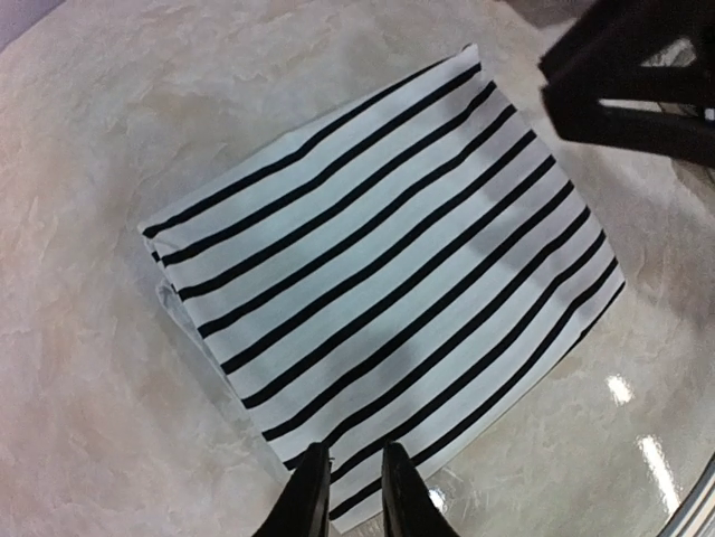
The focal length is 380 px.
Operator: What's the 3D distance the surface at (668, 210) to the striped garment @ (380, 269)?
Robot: ~0.254 meters
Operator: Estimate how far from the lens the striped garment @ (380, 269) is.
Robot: 0.196 meters.
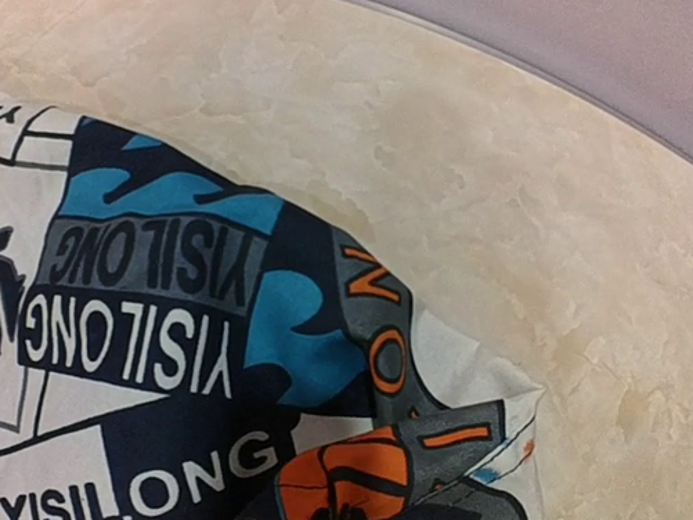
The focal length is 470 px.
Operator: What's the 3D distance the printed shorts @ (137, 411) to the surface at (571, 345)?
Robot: ~0.145 meters
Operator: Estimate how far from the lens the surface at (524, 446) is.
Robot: 0.139 meters.
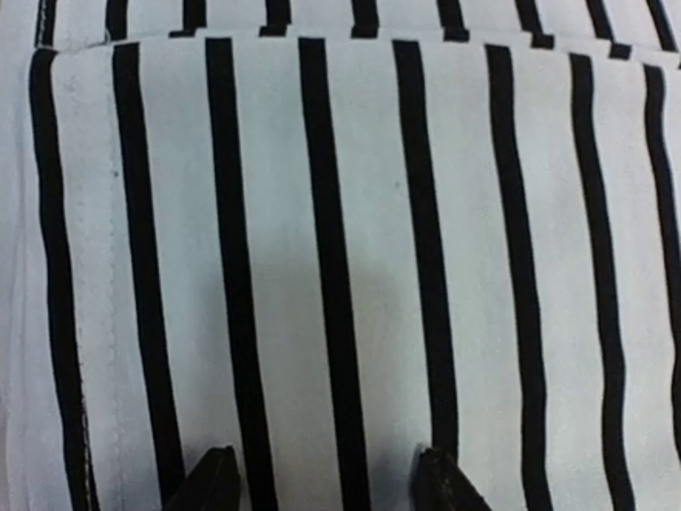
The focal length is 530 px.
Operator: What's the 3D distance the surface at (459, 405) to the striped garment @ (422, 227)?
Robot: ~0.036 meters
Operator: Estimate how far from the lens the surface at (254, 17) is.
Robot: 0.103 meters.
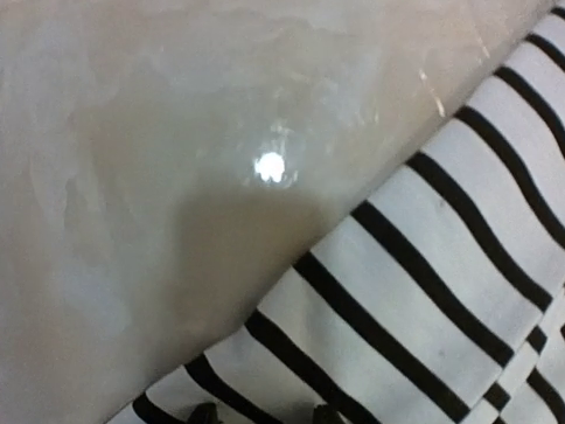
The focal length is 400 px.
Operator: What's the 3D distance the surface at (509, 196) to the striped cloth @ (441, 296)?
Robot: ~0.030 meters
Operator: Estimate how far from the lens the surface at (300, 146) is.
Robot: 0.096 meters.
